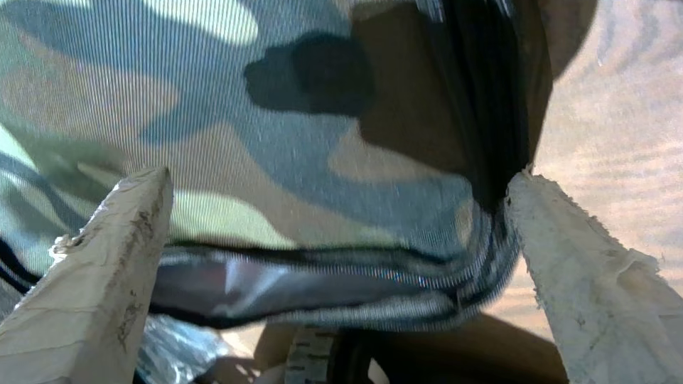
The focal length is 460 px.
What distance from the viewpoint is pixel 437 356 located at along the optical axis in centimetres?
49.8

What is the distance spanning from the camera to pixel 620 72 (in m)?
0.29

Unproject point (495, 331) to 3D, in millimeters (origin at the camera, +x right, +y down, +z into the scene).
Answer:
(157, 144, 479)

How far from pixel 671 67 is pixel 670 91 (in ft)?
0.05

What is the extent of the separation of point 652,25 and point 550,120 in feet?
0.25

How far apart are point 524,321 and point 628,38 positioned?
28.4cm

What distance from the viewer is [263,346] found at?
63.5 centimetres

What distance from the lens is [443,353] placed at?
1.625 feet

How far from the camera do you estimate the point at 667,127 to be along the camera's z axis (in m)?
0.30

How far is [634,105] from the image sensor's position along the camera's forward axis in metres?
0.30

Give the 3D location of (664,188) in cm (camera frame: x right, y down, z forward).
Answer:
(22.4, -0.2, 33.5)

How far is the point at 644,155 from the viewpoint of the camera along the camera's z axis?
12.69 inches

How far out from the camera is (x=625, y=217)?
360 millimetres

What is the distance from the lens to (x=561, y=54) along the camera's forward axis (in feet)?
0.96

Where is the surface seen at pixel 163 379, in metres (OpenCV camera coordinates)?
(-0.290, 0.304, 0.707)
